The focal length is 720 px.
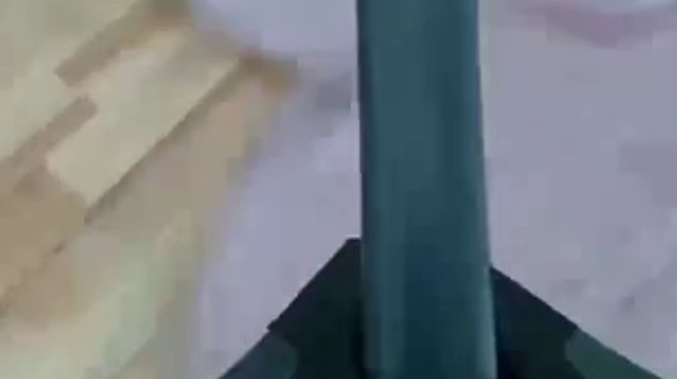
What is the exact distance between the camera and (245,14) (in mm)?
508

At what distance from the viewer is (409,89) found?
0.07 m

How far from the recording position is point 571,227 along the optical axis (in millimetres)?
483

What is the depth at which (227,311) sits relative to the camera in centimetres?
43.1

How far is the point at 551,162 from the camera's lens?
500 millimetres

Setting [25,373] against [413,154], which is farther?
[25,373]

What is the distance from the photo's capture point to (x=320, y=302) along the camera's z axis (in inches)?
3.24

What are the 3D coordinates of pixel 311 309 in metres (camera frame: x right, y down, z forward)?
(-0.003, 0.013, 0.080)

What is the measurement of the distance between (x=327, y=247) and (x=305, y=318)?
14.96 inches

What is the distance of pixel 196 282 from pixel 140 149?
96 millimetres

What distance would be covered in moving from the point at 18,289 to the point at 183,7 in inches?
8.78

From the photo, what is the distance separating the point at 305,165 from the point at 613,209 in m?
0.21

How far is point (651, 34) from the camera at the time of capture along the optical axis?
0.55m

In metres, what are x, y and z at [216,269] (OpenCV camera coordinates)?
(-0.074, 0.048, 0.441)

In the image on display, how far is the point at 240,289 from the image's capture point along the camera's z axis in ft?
1.44

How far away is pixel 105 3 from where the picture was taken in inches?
19.79

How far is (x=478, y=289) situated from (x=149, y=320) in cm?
38.3

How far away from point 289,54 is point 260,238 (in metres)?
0.14

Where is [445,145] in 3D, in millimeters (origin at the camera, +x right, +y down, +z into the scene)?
(10, -4, 65)

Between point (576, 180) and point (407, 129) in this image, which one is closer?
point (407, 129)

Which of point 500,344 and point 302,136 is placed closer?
point 500,344
